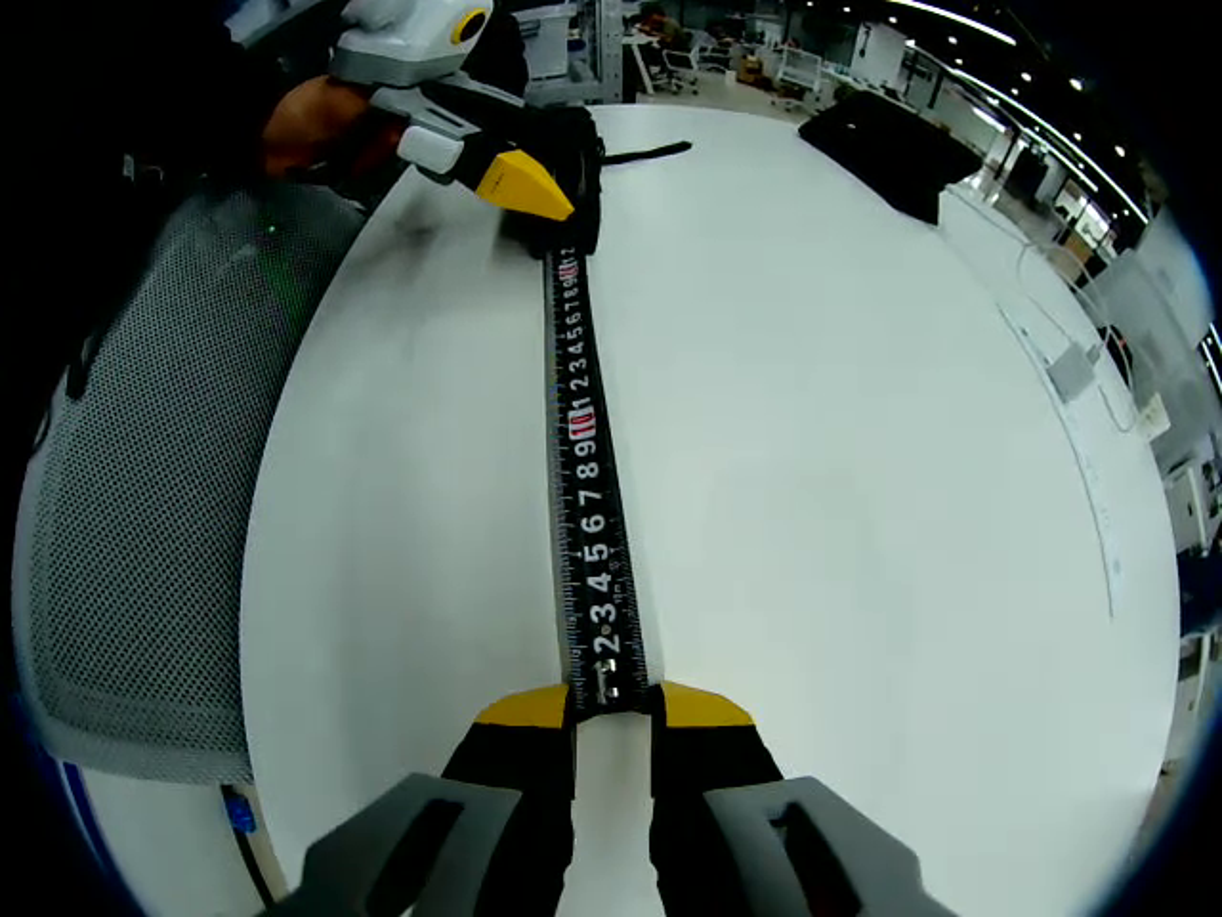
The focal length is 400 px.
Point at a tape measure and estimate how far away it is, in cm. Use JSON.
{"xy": [592, 564], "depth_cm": 12.4}
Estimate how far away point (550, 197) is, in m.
0.161
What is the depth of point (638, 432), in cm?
16.0
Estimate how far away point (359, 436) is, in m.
0.163
